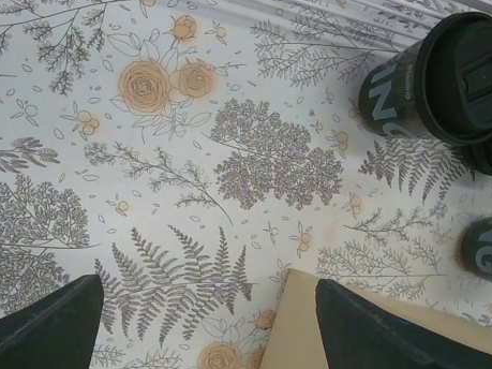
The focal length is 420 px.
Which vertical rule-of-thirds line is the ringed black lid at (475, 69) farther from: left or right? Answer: left
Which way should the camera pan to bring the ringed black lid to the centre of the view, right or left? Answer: right
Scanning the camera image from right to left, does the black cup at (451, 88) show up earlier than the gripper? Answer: yes
